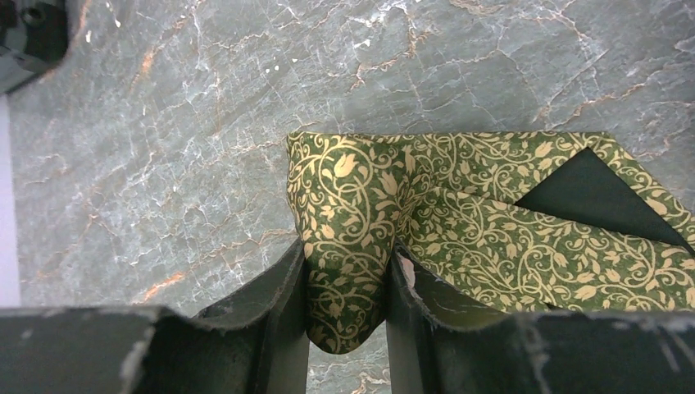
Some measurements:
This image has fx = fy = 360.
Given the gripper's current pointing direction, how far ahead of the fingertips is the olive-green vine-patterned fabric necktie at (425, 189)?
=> About 24 millimeters.
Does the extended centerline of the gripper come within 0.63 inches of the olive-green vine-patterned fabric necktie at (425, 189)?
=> No.
